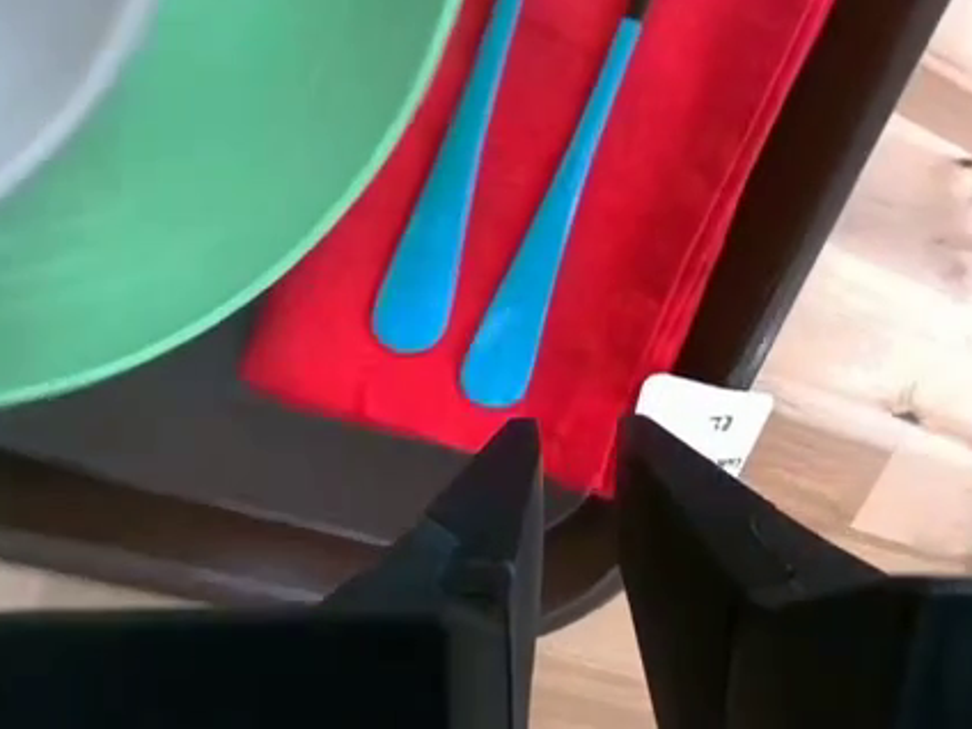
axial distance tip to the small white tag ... 9.8cm.
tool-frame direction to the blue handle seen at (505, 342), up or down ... Down.
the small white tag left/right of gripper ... Right.
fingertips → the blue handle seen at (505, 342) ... 10.1cm.
